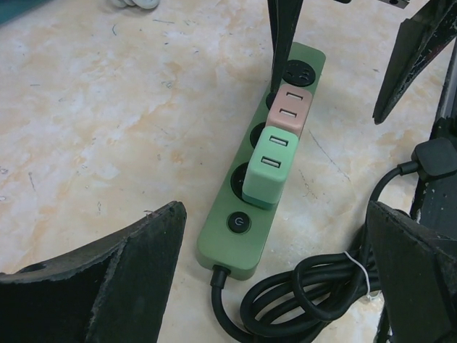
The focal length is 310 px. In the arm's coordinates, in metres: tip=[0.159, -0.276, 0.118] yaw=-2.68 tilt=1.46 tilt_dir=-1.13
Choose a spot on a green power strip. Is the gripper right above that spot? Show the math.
Green power strip: pixel (235, 232)
Going straight down, the gripper lands at: (259, 259)
Gap right in the image: about -0.018 m
Gap up in the image: about 0.018 m
Image right, in the arm's axes = (cos(yaw), sin(yaw)) = (cos(-2.68), sin(-2.68)) = (-0.895, -0.445)
Image up, in the arm's axes = (-sin(yaw), cos(yaw)) = (0.445, -0.895)
Move = gap right * image right + gap up * image up = -0.018 * (-0.895, -0.445) + 0.018 * (0.445, -0.895) = (0.024, -0.008) m
Target = tip + move = (0.159, -0.276) + (0.024, -0.008) = (0.183, -0.284) m
Length of the move = sqrt(0.024^2 + (-0.008)^2) = 0.025 m
Lined up (within 0.02 m)? 0.025 >= 0.02, so no
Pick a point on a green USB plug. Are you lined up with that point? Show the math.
Green USB plug: pixel (273, 156)
Going straight down, the gripper lands at: (259, 259)
Gap right in the image: about 0.003 m
Gap up in the image: about 0.051 m
Image right, in the arm's axes = (cos(yaw), sin(yaw)) = (cos(-2.68), sin(-2.68)) = (-0.895, -0.445)
Image up, in the arm's axes = (-sin(yaw), cos(yaw)) = (0.445, -0.895)
Move = gap right * image right + gap up * image up = 0.003 * (-0.895, -0.445) + 0.051 * (0.445, -0.895) = (0.020, -0.047) m
Target = tip + move = (0.159, -0.276) + (0.020, -0.047) = (0.179, -0.323) m
Length of the move = sqrt(0.020^2 + (-0.047)^2) = 0.051 m
Lined up (within 0.02 m)? 0.051 >= 0.02, so no
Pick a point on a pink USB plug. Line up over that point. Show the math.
Pink USB plug: pixel (288, 114)
Going straight down, the gripper lands at: (259, 259)
Gap right in the image: about 0.013 m
Gap up in the image: about 0.089 m
Image right, in the arm's axes = (cos(yaw), sin(yaw)) = (cos(-2.68), sin(-2.68)) = (-0.895, -0.445)
Image up, in the arm's axes = (-sin(yaw), cos(yaw)) = (0.445, -0.895)
Move = gap right * image right + gap up * image up = 0.013 * (-0.895, -0.445) + 0.089 * (0.445, -0.895) = (0.028, -0.085) m
Target = tip + move = (0.159, -0.276) + (0.028, -0.085) = (0.187, -0.361) m
Length of the move = sqrt(0.028^2 + (-0.085)^2) = 0.089 m
Lined up before the move (within 0.02 m)? 0.089 >= 0.02, so no
